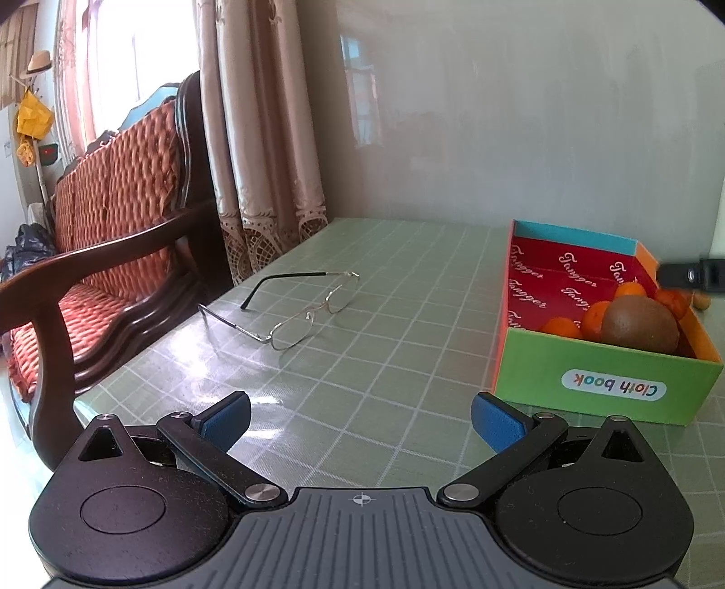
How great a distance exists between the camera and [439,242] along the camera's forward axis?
0.471 metres

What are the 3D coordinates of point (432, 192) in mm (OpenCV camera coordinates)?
(127, -214, 572)

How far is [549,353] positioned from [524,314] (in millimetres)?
127

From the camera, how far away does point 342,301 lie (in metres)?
0.345

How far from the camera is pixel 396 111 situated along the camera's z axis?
1.721 ft

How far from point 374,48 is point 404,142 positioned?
7.64 inches

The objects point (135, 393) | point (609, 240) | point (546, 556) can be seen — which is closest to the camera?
point (546, 556)

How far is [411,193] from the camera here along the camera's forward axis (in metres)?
0.592

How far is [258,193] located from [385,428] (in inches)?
19.99

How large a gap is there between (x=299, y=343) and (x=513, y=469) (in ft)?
0.784

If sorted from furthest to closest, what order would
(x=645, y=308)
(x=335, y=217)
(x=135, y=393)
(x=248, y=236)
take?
(x=335, y=217), (x=248, y=236), (x=135, y=393), (x=645, y=308)

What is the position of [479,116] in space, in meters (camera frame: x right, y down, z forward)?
(0.193, -0.322, 0.467)

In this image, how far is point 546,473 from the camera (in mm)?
61

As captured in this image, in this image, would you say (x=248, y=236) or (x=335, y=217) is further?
(x=335, y=217)

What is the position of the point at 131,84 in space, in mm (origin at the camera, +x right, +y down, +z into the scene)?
(-928, -920, 889)

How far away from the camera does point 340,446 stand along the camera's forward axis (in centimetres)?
19.1

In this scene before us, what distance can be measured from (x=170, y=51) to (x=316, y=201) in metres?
0.878

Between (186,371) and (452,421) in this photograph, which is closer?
(452,421)

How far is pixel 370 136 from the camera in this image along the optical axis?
22.44 inches

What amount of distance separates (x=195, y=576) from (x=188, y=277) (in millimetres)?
754

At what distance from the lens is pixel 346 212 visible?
67.1 cm

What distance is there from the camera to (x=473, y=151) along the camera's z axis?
502mm

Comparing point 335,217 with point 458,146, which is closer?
point 458,146
